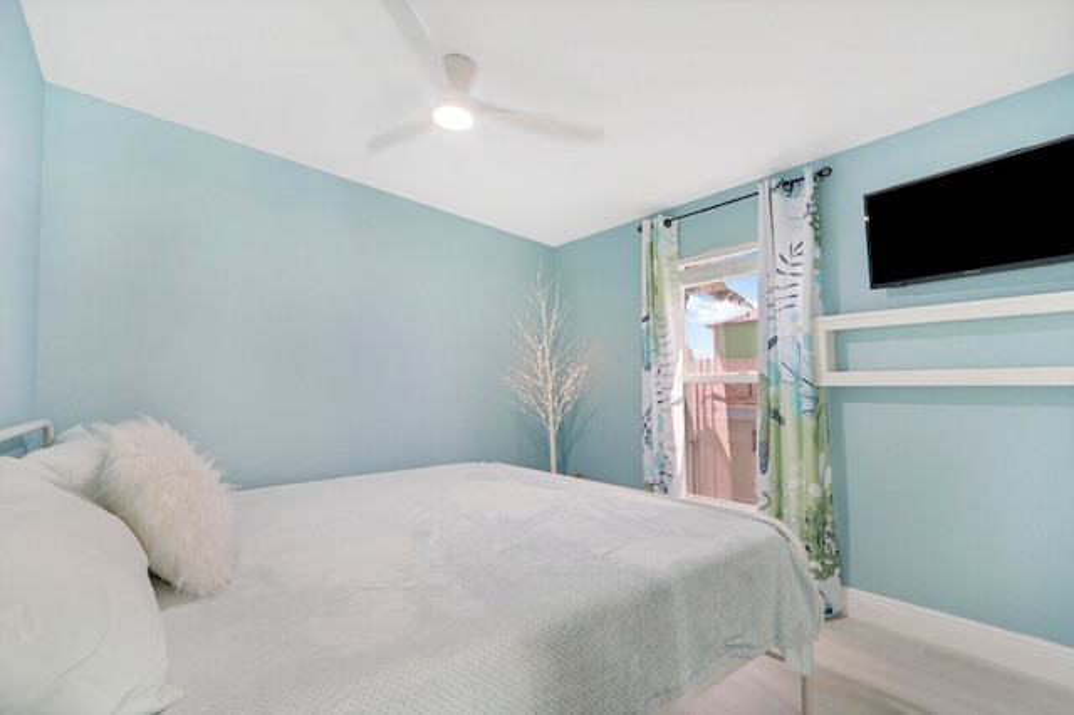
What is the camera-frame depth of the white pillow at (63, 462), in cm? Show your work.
Edge pixels: (27, 453), (98, 502)
True size across the line of sight ≈ 21.6 cm
Apparent size = √((98 − 27)² + (502 − 453)²) = 86 px
Focal length ≈ 460 px
Depth = focal length × true size ÷ apparent size = 460 × 21.6 ÷ 86 = 115.5 cm
